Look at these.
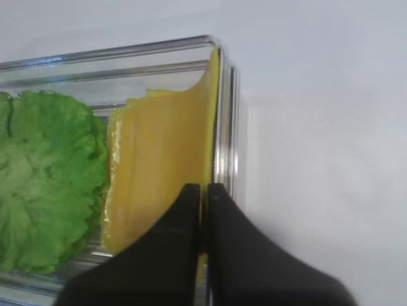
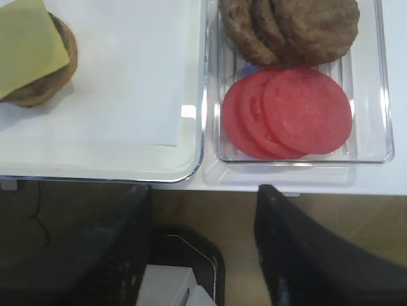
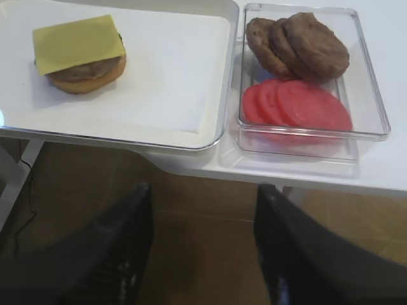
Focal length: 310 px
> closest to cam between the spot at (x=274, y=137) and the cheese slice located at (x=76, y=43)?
The spot at (x=274, y=137).
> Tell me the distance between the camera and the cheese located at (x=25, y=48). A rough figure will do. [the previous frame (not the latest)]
27 cm.
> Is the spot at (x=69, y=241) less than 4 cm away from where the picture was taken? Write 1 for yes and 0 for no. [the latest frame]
0
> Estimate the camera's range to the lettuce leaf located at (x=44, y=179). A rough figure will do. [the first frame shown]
21 cm.
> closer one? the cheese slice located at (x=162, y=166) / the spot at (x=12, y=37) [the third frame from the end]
The cheese slice located at (x=162, y=166).
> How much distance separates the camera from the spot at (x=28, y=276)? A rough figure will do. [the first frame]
20 cm.
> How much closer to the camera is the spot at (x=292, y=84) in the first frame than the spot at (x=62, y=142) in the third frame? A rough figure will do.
12 cm.
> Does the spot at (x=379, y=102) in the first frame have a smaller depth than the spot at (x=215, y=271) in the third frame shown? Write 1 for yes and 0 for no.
1
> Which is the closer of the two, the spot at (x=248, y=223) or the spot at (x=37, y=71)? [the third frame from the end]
The spot at (x=248, y=223).
